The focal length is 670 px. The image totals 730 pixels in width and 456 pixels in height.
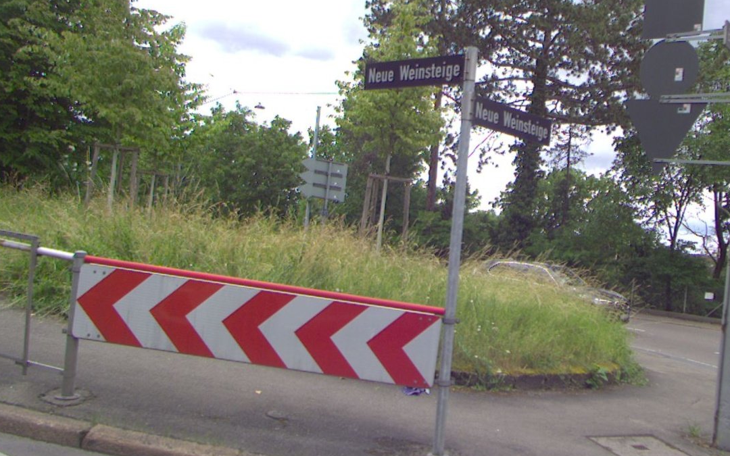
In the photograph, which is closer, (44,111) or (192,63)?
(192,63)

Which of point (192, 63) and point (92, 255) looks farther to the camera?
point (192, 63)

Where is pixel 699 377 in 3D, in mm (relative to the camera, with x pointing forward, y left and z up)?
(10345, -5516, -2378)

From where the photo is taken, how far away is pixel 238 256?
7964 millimetres

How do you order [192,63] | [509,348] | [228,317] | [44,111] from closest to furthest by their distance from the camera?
[228,317] < [509,348] < [192,63] < [44,111]

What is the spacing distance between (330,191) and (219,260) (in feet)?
37.3

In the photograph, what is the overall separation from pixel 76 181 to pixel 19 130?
105 inches

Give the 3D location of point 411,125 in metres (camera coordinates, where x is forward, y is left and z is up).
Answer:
(11.15, -0.81, 1.64)

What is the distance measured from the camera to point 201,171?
60.6 meters

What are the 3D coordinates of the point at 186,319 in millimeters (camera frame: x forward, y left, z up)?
(4685, 1182, -597)

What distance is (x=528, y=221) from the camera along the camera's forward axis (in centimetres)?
2956

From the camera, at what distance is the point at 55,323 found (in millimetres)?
7117

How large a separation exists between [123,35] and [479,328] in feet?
32.5

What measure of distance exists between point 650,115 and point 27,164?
18.9 metres

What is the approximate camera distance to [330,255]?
785cm

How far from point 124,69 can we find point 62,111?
8.05m

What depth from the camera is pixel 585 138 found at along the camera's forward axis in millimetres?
35021

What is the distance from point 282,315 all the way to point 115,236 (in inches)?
180

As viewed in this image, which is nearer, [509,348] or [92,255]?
[509,348]

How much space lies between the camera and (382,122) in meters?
10.8

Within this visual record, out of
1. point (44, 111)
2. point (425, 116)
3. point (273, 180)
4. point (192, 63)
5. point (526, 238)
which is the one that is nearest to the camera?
point (425, 116)

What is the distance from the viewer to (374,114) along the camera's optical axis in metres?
10.6

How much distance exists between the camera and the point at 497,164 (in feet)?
95.5
